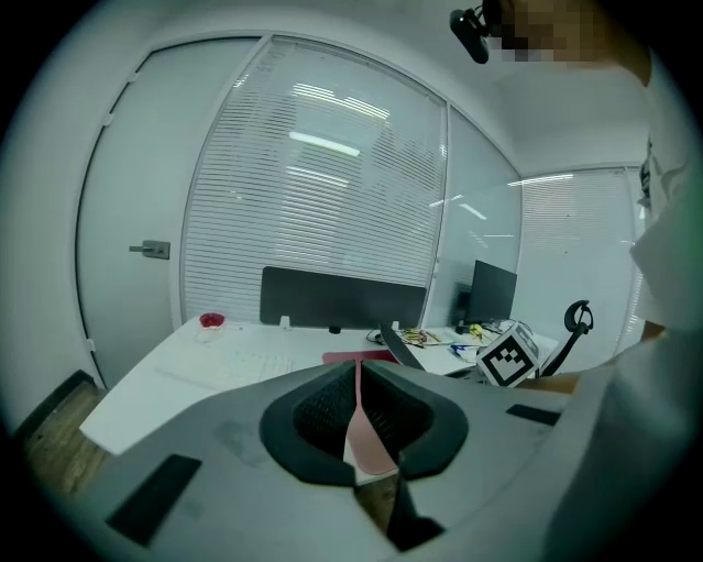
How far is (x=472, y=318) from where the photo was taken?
83.5 centimetres

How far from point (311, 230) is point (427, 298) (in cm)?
70.9

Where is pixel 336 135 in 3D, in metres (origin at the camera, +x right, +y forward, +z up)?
(-0.070, 0.594, 0.644)

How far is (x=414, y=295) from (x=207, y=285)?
940 mm

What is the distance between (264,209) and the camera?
1.877 ft

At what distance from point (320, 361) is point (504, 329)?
4.699 ft

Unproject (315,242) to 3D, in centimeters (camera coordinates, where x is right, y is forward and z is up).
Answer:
(-14.8, 66.0, 15.8)

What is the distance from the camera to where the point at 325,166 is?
0.611 meters

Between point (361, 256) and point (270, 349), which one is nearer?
point (270, 349)

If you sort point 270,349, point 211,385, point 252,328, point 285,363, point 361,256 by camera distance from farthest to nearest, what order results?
point 361,256
point 252,328
point 270,349
point 285,363
point 211,385

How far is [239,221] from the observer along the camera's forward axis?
0.549 m

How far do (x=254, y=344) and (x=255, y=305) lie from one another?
18.8cm

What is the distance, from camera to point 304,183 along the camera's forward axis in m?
0.600

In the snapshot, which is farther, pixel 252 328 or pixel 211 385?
pixel 252 328

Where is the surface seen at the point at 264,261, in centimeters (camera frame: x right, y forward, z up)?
(-34.2, 60.8, 7.8)

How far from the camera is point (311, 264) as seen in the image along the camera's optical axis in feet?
2.203

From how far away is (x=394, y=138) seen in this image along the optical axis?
2.224ft

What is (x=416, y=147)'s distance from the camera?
0.724 metres

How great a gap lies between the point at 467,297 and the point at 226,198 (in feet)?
4.788

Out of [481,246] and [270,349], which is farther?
[481,246]

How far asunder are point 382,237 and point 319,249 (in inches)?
11.66

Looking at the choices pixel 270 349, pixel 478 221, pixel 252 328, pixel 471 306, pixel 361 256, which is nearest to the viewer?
pixel 270 349

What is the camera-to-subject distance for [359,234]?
714mm
